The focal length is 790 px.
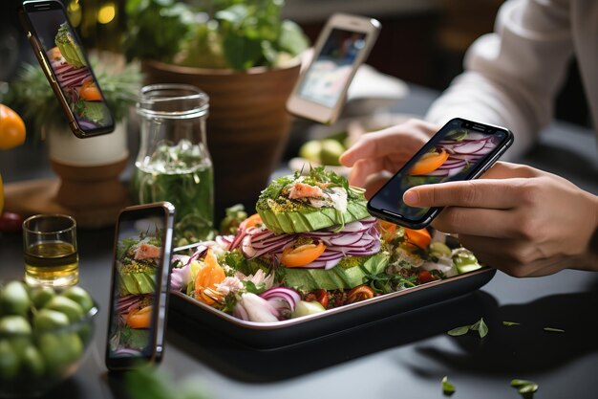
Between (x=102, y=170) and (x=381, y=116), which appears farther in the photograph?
(x=381, y=116)

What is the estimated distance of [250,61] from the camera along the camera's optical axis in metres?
1.55

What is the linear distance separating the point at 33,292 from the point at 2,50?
53.5 inches

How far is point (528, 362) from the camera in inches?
39.8

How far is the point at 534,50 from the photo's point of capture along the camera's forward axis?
194 cm

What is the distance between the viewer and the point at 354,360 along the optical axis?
989 millimetres

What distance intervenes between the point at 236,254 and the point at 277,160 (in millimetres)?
611

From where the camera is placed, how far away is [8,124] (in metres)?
1.12

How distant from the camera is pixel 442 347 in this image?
104 centimetres

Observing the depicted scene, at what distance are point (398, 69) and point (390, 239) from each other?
10.7 feet

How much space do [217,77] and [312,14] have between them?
259 centimetres

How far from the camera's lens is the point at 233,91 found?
1534 millimetres

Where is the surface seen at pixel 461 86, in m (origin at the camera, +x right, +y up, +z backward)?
(0.40, 0.28, -1.95)

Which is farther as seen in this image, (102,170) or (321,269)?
(102,170)

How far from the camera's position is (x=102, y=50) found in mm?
2025

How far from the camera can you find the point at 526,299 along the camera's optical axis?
1.20 m

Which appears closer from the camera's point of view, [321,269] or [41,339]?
[41,339]

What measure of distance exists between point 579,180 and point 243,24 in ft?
2.67

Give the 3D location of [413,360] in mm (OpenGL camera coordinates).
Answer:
(146, -205, -1002)

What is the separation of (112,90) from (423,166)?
2.05ft

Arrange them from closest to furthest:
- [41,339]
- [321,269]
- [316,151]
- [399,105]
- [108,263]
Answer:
[41,339], [321,269], [108,263], [316,151], [399,105]

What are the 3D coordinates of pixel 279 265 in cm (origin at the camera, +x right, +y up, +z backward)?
(-3, -9, -106)

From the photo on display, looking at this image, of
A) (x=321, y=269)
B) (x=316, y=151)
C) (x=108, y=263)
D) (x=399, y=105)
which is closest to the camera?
(x=321, y=269)
